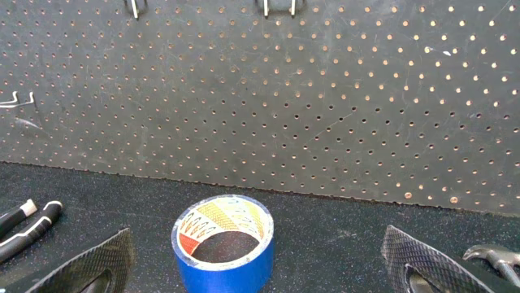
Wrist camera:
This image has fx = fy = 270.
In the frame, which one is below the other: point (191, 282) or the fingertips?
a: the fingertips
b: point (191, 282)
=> b
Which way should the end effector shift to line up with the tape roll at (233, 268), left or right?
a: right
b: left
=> b
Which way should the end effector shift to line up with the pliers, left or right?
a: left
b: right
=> a
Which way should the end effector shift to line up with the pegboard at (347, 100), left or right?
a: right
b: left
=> a
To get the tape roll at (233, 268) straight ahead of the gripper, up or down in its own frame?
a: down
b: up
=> a
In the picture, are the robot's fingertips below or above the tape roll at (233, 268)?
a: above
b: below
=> a
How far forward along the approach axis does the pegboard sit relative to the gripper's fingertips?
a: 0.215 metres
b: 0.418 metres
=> a
